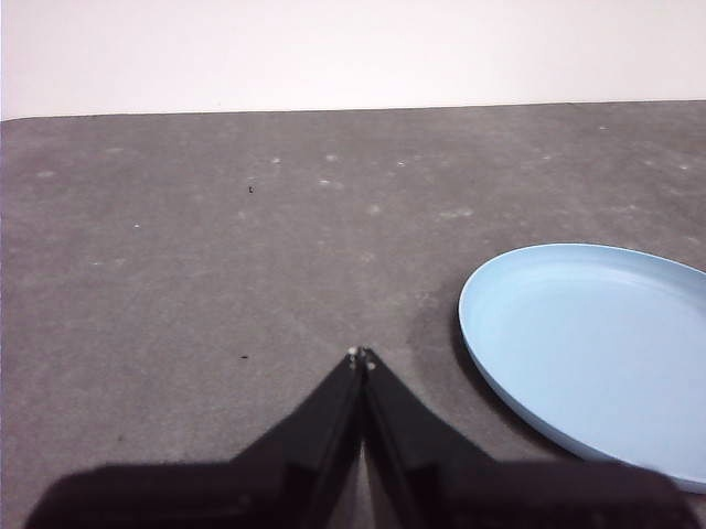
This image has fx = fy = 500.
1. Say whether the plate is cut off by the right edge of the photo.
Yes, it is
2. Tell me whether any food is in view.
No, there isn't any
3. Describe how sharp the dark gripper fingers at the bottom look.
Somewhat blurry
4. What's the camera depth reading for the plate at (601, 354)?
12.1 inches.
